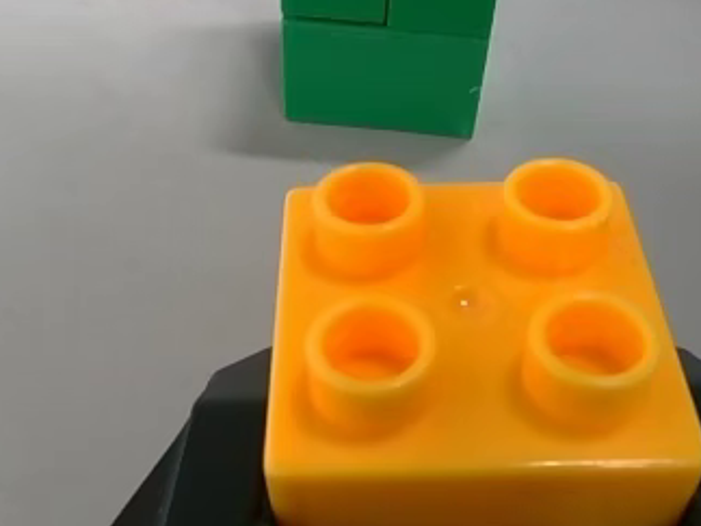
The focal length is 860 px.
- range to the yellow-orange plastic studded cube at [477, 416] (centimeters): 6.3
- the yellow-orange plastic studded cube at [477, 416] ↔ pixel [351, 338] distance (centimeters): 1.1
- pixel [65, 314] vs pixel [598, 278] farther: pixel [65, 314]
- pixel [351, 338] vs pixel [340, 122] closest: pixel [351, 338]
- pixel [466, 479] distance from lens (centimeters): 6.1
